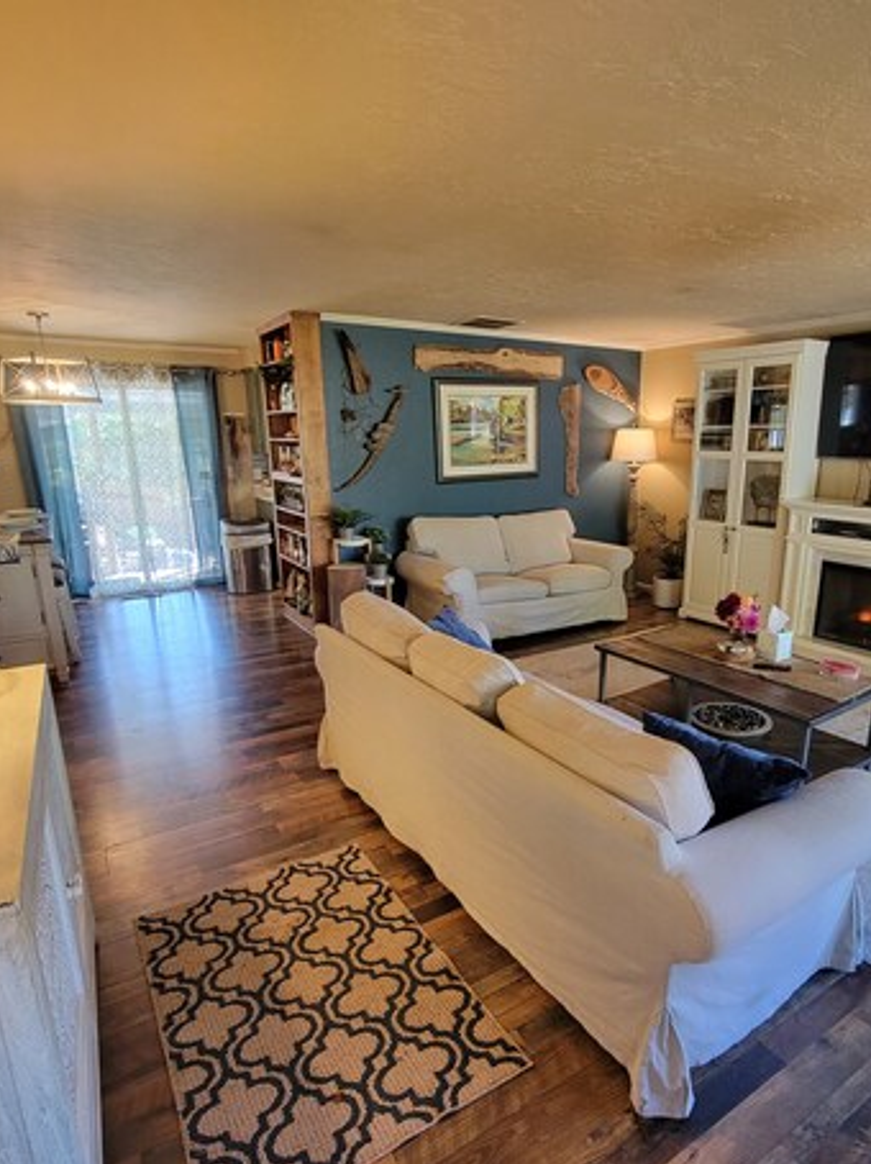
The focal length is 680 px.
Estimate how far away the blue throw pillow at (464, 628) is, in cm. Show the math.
Endpoints: (439, 611), (492, 650)
Real span ≈ 26.9 cm
Apparent span = √((492 - 439)² + (650 - 611)²) = 66 px
Depth = focal length · real span / apparent span = 680 · 26.9 / 66 = 277.2 cm
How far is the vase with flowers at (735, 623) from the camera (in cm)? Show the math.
Endpoints: (738, 592), (738, 655)
Real span ≈ 31.4 cm
Apparent span = 655 - 592 = 63 px
Depth = focal length · real span / apparent span = 680 · 31.4 / 63 = 338.9 cm
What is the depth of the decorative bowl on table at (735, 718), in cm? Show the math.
Endpoints: (689, 711), (772, 728)
Real span ≈ 34.7 cm
Apparent span = √((772 - 689)² + (728 - 711)²) = 85 px
Depth = focal length · real span / apparent span = 680 · 34.7 / 85 = 277.6 cm
